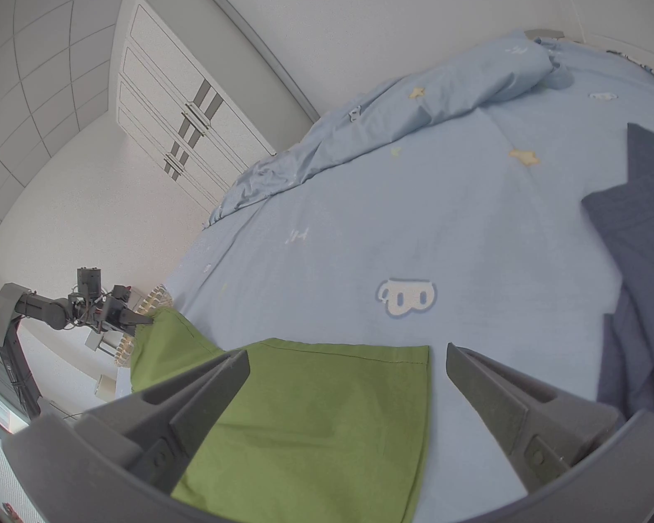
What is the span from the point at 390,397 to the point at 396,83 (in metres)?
0.66

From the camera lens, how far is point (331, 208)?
343 mm

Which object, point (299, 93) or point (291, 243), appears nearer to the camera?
point (291, 243)

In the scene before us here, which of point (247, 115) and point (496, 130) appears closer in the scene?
point (496, 130)

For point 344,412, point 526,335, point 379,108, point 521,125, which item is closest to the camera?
point 526,335

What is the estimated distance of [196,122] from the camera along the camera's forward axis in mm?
1202

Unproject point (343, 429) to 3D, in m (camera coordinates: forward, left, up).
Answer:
(0.124, -0.010, -0.113)

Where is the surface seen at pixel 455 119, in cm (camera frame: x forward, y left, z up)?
(29.1, -22.4, 24.8)

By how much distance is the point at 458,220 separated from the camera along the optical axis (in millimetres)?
175

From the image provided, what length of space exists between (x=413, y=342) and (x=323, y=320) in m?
0.09

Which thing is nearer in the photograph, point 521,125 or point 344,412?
point 344,412

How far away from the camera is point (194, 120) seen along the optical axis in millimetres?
1190

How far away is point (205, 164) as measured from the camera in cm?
155.9

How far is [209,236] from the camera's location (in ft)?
3.07

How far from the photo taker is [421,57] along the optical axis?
818 mm

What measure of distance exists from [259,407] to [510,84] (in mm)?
546

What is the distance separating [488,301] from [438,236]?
77 millimetres

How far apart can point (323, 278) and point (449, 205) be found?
157 millimetres

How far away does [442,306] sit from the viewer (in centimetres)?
14.1

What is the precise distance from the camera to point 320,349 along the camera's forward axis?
178 millimetres

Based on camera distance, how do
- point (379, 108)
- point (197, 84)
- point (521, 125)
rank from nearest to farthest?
point (521, 125) < point (379, 108) < point (197, 84)

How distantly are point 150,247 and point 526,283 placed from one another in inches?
115.07

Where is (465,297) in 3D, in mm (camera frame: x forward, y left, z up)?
(134, -97, -27)
